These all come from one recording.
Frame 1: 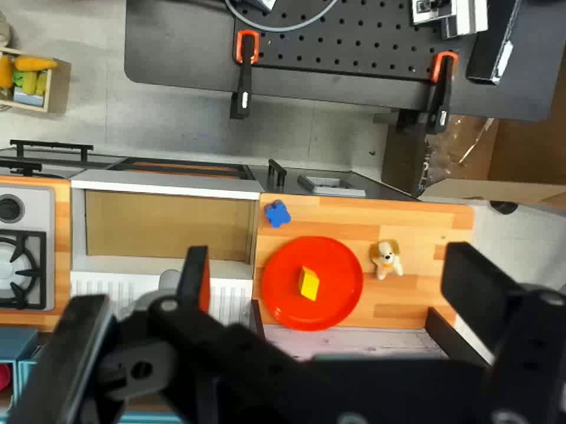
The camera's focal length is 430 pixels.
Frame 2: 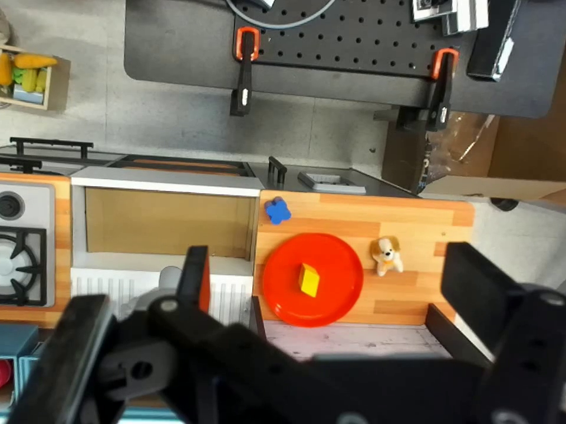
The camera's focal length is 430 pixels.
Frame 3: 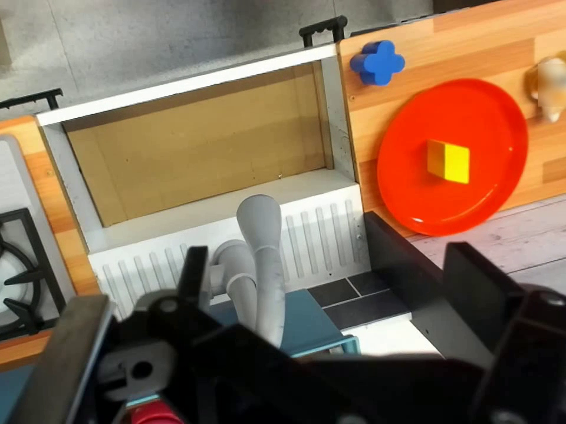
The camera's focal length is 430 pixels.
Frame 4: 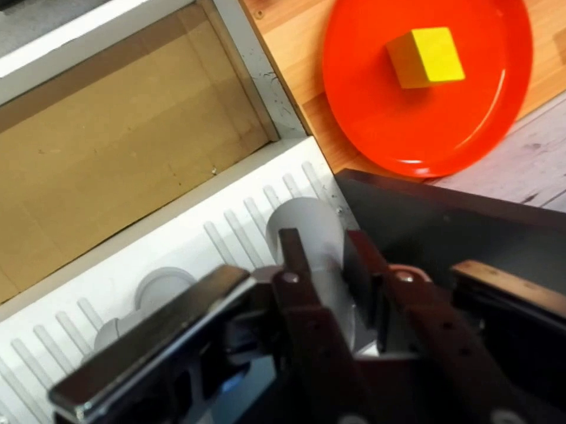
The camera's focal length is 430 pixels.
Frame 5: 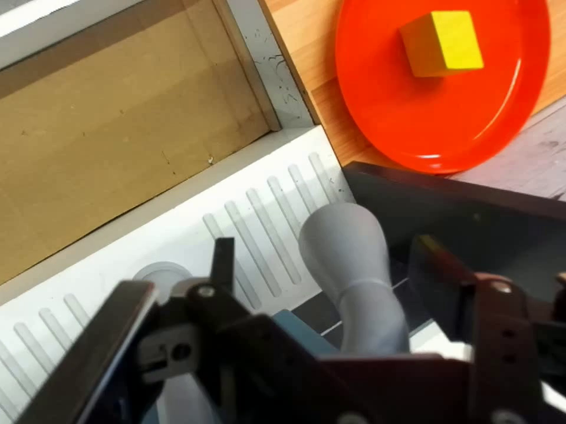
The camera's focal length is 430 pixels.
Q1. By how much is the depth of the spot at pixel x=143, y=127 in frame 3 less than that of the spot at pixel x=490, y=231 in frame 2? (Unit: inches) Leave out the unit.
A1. 38.7

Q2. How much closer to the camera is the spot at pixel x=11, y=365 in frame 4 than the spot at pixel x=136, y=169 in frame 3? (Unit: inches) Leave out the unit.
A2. 9.5

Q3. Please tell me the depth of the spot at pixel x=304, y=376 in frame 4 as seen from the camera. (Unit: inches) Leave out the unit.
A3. 3.2

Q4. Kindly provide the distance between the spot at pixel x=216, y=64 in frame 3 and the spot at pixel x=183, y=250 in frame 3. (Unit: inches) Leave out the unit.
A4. 23.5

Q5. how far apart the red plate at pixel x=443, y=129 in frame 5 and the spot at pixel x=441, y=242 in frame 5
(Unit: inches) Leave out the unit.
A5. 5.1

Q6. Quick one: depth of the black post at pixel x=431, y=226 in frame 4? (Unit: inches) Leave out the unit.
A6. 9.4

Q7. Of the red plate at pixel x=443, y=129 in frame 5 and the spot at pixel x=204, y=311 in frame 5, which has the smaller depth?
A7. spot at pixel x=204, y=311 in frame 5

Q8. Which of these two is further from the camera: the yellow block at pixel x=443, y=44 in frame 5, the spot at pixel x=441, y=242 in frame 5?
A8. yellow block at pixel x=443, y=44 in frame 5

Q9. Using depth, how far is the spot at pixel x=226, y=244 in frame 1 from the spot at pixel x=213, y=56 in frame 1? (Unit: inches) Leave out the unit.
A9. 15.1

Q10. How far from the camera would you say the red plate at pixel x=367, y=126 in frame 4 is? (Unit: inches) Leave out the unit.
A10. 13.5

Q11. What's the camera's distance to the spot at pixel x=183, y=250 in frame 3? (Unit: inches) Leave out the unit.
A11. 20.1

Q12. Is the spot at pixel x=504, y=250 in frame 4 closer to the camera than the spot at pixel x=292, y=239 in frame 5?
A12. Yes.

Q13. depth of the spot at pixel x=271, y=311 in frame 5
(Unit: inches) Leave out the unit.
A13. 13.3

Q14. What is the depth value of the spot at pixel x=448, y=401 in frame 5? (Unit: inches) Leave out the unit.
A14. 3.4

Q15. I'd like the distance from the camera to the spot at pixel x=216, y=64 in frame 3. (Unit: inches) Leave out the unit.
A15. 38.2

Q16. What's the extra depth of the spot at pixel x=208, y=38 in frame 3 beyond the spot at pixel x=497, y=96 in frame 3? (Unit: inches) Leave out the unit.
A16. 18.5

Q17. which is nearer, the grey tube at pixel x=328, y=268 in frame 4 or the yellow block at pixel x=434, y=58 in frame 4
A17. grey tube

